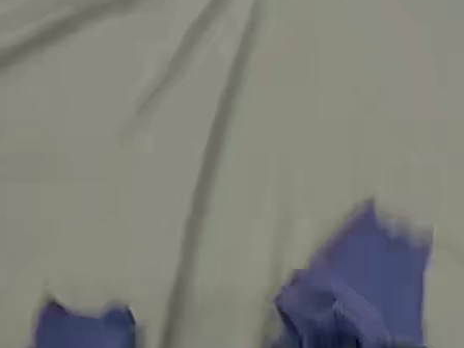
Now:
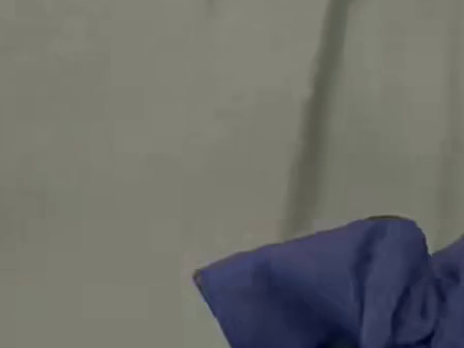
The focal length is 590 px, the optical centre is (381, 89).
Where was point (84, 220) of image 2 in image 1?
[46, 250]
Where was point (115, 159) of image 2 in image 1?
[66, 218]
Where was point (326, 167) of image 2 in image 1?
[200, 234]
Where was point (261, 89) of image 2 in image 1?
[160, 188]
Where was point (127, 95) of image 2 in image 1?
[72, 181]
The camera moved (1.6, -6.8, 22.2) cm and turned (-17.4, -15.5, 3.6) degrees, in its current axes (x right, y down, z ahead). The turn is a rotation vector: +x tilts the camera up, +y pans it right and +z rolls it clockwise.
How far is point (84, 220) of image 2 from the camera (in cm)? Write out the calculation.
Same point in image 1: (46, 250)
Lens distortion: too large to triangulate
Depth: about 29.2 cm
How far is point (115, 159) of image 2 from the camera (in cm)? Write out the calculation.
Same point in image 1: (66, 218)
Lens distortion: too large to triangulate
Depth: about 31.9 cm
